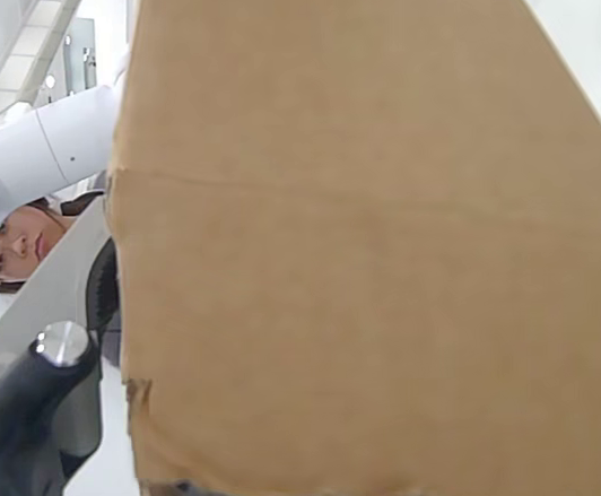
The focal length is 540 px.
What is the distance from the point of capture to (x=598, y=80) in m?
0.316

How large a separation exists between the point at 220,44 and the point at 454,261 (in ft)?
0.164

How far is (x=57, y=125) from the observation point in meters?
0.513

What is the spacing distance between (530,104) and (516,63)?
1.0cm

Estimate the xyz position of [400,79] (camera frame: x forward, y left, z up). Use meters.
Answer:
(0.096, -0.016, 0.029)

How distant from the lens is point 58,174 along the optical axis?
53.3cm

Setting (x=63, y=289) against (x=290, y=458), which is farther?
(x=63, y=289)

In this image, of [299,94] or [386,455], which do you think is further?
[299,94]

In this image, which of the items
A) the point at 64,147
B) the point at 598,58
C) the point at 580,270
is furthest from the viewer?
the point at 64,147

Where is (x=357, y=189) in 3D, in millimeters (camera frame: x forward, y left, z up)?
(80, -7, 8)

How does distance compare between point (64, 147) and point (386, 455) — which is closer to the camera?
point (386, 455)

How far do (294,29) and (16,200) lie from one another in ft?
1.748

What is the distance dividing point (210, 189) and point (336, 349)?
0.086 feet

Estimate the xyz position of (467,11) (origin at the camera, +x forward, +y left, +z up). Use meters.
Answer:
(0.112, -0.032, 0.047)

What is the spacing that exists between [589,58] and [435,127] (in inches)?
10.99

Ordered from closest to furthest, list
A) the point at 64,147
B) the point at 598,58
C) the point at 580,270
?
the point at 580,270
the point at 598,58
the point at 64,147

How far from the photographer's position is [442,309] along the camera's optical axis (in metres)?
0.076

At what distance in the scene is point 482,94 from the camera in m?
0.100

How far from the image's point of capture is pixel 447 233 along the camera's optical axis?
3.18 inches

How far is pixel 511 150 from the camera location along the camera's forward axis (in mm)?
94

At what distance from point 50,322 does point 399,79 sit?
2.87 inches

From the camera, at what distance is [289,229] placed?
7.4cm

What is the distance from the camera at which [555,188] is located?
0.302 feet
